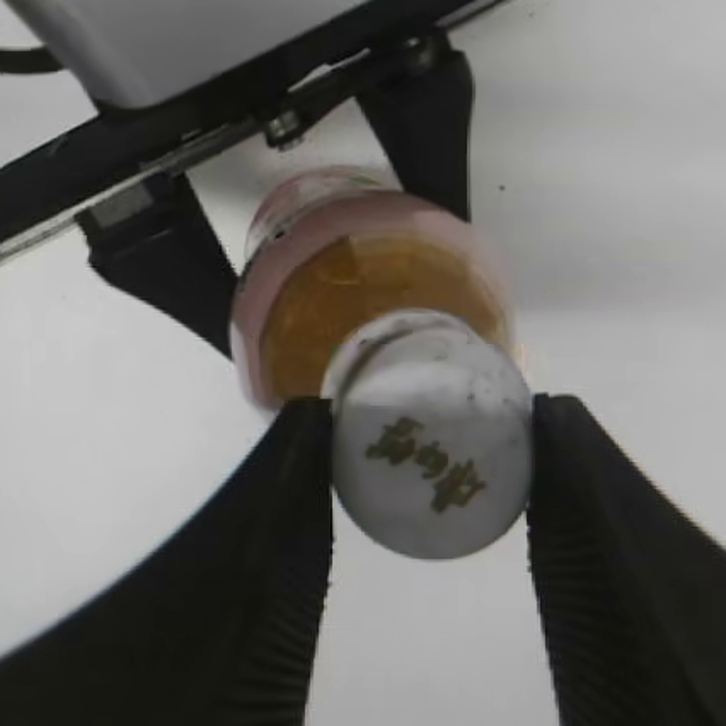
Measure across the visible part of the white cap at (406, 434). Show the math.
Real span ≈ 2.5 cm
Edge pixels: (334, 434), (530, 434)
Span in pixels = 530 - 334 = 196 px
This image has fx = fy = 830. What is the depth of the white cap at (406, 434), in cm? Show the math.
Distance from the camera = focal length · real span / span in pixels = 830 · 2.5 / 196 = 10.6 cm
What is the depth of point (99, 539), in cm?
33.1
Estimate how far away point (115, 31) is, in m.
0.108
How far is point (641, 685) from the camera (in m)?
0.065
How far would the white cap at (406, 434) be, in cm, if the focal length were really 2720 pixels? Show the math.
Distance from the camera = focal length · real span / span in pixels = 2720 · 2.5 / 196 = 34.7 cm
